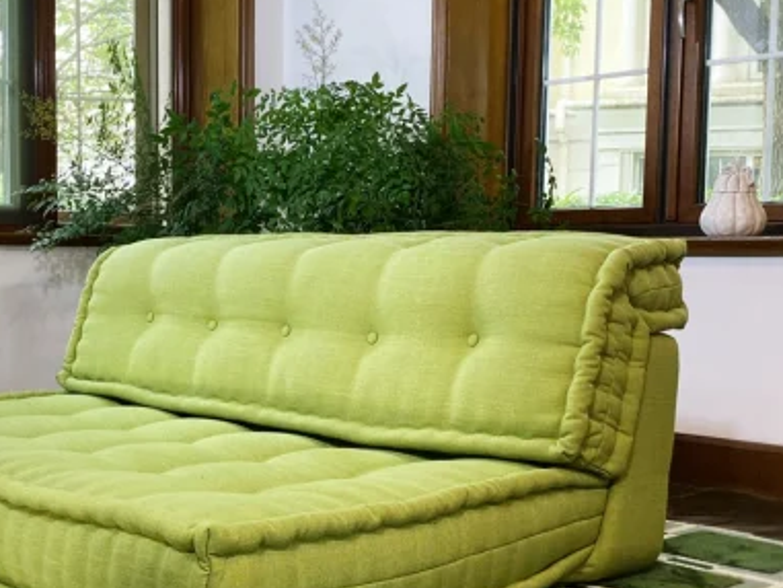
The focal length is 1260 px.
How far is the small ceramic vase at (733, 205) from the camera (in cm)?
384.4
